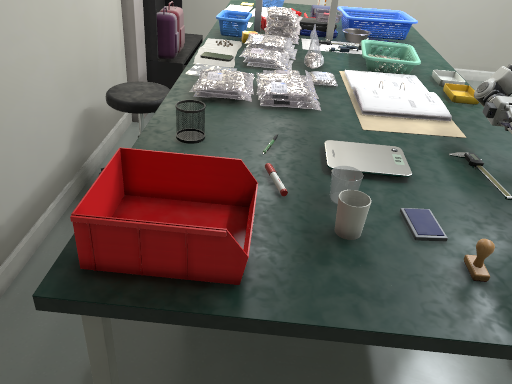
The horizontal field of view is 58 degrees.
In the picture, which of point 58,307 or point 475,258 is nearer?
point 58,307

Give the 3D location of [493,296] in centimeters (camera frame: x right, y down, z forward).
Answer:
(43.5, 19.1, 84.8)

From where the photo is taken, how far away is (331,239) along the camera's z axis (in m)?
0.96

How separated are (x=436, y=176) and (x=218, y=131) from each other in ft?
2.04

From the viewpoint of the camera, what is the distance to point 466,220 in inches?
41.58

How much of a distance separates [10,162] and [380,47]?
1672 millimetres

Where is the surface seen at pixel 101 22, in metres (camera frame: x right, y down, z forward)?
(-0.838, -0.920, 2.512)

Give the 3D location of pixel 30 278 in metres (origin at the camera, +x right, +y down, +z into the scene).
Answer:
(-0.904, 0.347, 1.856)

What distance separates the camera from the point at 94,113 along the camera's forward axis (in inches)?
99.94

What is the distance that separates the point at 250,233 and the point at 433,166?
0.67m

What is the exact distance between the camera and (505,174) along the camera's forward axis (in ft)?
4.14

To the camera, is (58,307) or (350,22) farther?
(350,22)

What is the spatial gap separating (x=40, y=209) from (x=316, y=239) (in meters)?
1.52

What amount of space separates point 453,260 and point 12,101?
5.279 ft

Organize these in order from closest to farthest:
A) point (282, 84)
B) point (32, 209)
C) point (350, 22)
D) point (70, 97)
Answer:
point (282, 84), point (32, 209), point (70, 97), point (350, 22)

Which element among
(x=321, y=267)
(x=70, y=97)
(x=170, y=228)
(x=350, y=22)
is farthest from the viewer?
(x=350, y=22)

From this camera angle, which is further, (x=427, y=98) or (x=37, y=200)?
(x=37, y=200)

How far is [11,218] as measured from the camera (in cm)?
180.6

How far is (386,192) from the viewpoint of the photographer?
1136 millimetres

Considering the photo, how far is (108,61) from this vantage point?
267.1cm

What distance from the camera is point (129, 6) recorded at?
278.6cm

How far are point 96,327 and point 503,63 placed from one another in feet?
15.62

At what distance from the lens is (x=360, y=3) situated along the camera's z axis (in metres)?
4.30
